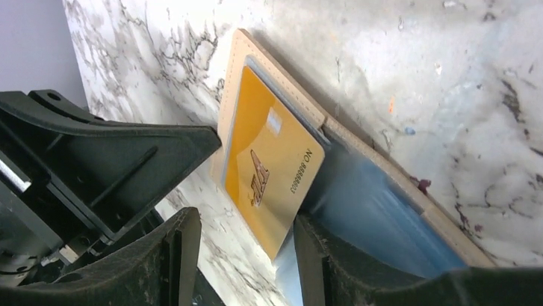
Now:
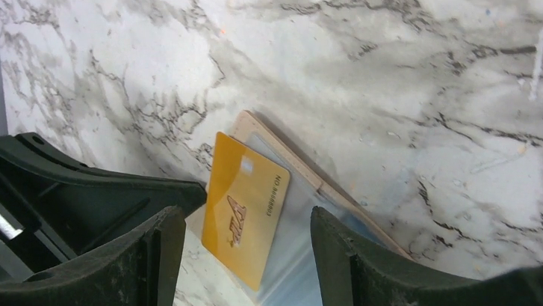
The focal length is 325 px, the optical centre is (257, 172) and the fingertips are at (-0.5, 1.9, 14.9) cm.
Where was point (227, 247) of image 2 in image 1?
[248, 205]
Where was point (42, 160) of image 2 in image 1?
[50, 113]
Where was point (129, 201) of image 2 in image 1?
[137, 150]
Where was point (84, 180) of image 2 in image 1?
[86, 130]
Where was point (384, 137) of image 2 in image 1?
[438, 13]
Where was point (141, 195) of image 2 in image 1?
[148, 143]
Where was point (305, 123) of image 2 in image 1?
[322, 22]
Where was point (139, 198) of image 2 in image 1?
[146, 147]
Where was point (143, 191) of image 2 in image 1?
[150, 139]
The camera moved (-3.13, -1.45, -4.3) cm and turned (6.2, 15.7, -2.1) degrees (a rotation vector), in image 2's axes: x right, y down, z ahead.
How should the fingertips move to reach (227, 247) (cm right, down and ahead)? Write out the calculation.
Same point in image 1: (248, 205)
Lens distortion: small
Without the rotation = (248, 205) rotated by (-6.2, -15.7, 2.1) degrees = (153, 242)
Shift in x = 153 − 227 = -74 px
Pixels from centre = 153 − 257 = -104 px
Depth = (focal length × move right − pixels from centre × move ahead) ÷ shift = (325 × (-3.13) − (-104) × (-4.3)) ÷ (-74) = (-1017.25 − 447.2) ÷ (-74) = -1464.45 ÷ (-74) = 19.8 cm
Right of the camera = (x − centre x) × depth ÷ focal length = (227 − 257) × 19.8 ÷ 325 = -1.8 cm
Down from the camera = (y − centre y) × depth ÷ focal length = (247 − 172) × 19.8 ÷ 325 = 4.6 cm
Offset = (right, down, depth) − fingertips = (-1.8, 4.6, 19.8) − (-0.5, 1.9, 14.9) = (-1.3, 2.7, 4.9) cm
Between the fingers? no
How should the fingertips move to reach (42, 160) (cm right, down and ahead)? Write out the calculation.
Same point in image 1: (50, 113)
Lens distortion: small
Without the rotation = (50, 113) rotated by (-6.2, -15.7, 2.1) degrees = (-98, 127)
Shift in x = -98 − 42 = -140 px
Pixels from centre = -98 − 257 = -355 px
Depth = (focal length × move right − pixels from centre × move ahead) ÷ shift = (325 × (-3.13) − (-355) × (-4.3)) ÷ (-140) = (-1017.25 − 1526.5) ÷ (-140) = -2543.75 ÷ (-140) = 18.2 cm
Right of the camera ≈ -12.2 cm
Down from the camera ≈ -0.7 cm
Offset = (right, down, depth) − fingertips = (-12.2, -0.7, 18.2) − (-0.5, 1.9, 14.9) = (-11.7, -2.6, 3.3) cm
Between the fingers? no
